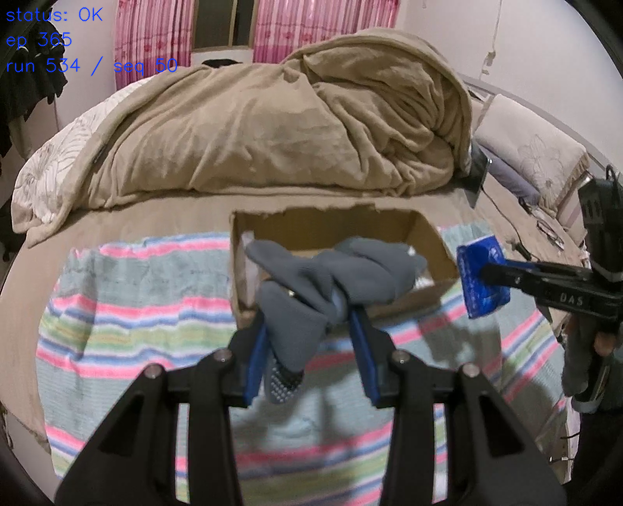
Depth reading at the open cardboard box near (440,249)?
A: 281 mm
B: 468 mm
A: 281 mm
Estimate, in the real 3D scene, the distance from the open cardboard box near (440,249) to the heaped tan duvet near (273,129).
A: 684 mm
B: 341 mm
B: 341 mm
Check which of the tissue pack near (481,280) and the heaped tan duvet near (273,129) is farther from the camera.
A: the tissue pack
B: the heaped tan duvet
B: the heaped tan duvet
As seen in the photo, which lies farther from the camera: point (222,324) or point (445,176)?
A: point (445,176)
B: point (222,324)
A: point (445,176)
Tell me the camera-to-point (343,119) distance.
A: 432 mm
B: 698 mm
A: 432 mm
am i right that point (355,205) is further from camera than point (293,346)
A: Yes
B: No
A: Yes
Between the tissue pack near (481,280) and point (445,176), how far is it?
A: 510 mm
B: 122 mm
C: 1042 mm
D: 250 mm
A: 510 mm
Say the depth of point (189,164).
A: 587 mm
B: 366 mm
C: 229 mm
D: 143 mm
B: 366 mm
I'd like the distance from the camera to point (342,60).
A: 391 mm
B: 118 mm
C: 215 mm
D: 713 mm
A: 391 mm
